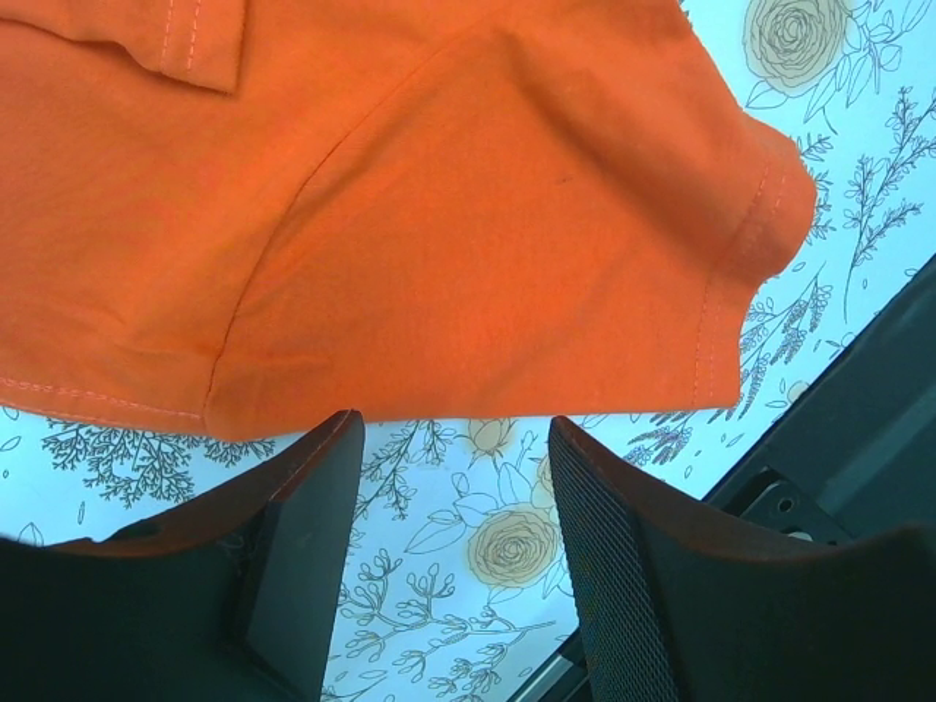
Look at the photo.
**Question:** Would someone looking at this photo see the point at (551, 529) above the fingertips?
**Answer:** No.

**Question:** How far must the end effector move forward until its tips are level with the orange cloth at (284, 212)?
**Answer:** Roughly 6.3 centimetres ahead of the tips.

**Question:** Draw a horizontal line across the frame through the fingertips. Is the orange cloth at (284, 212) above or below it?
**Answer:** In the frame, the orange cloth at (284, 212) is above the fingertips.

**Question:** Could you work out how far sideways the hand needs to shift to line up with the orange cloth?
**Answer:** For the orange cloth: 5.1 centimetres left.

